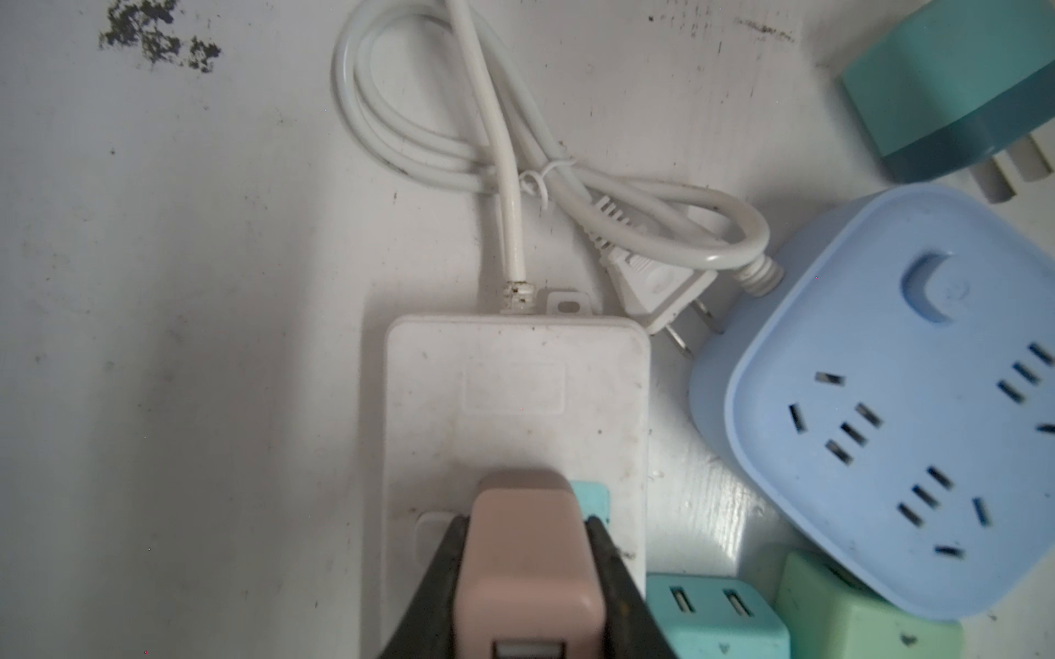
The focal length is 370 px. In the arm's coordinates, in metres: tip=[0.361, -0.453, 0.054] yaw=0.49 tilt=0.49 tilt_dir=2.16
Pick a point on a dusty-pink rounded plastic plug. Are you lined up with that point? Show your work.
Dusty-pink rounded plastic plug: pixel (531, 570)
Going straight down, the gripper lands at: (522, 535)
Offset right in the picture ~ 0.003 m
Offset up in the picture ~ 0.008 m, after correcting for the viewing angle (in raw pixels, the point is below the landing spot)
Picture right, in the arm's axes = (cos(yaw), sin(yaw)) = (cos(0.49), sin(0.49)) = (0.882, 0.471)
Picture up, in the arm's axes = (-sin(yaw), cos(yaw)) = (-0.471, 0.882)
Move = offset right * picture right + offset up * picture up = 0.003 * (0.882, 0.471) + 0.008 * (-0.471, 0.882) = (-0.001, 0.008) m
New position = tip + move = (0.361, -0.453) + (-0.001, 0.008) = (0.360, -0.445) m
Distance to move = sqrt((-0.001)**2 + 0.008**2) = 0.008 m
Lined up (within 0.02 m)? 0.008 < 0.02, so yes
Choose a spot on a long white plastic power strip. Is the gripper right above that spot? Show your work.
Long white plastic power strip: pixel (514, 393)
Going straight down, the gripper lands at: (522, 535)
Offset right in the picture ~ -0.003 m
Offset up in the picture ~ 0.031 m
Picture right, in the arm's axes = (cos(yaw), sin(yaw)) = (cos(0.49), sin(0.49)) = (0.882, 0.471)
Picture up, in the arm's axes = (-sin(yaw), cos(yaw)) = (-0.471, 0.882)
Move = offset right * picture right + offset up * picture up = -0.003 * (0.882, 0.471) + 0.031 * (-0.471, 0.882) = (-0.017, 0.026) m
New position = tip + move = (0.361, -0.453) + (-0.017, 0.026) = (0.344, -0.427) m
Distance to move = sqrt((-0.017)**2 + 0.026**2) = 0.031 m
Lined up (within 0.02 m)? 0.031 >= 0.02, so no
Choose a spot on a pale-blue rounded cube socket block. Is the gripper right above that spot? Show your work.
Pale-blue rounded cube socket block: pixel (890, 400)
Going straight down, the gripper lands at: (522, 535)
Offset right in the picture ~ 0.104 m
Offset up in the picture ~ 0.029 m
Picture right, in the arm's axes = (cos(yaw), sin(yaw)) = (cos(0.49), sin(0.49)) = (0.882, 0.471)
Picture up, in the arm's axes = (-sin(yaw), cos(yaw)) = (-0.471, 0.882)
Move = offset right * picture right + offset up * picture up = 0.104 * (0.882, 0.471) + 0.029 * (-0.471, 0.882) = (0.078, 0.075) m
New position = tip + move = (0.361, -0.453) + (0.078, 0.075) = (0.439, -0.378) m
Distance to move = sqrt(0.078**2 + 0.075**2) = 0.108 m
Lined up (within 0.02 m)? 0.108 >= 0.02, so no
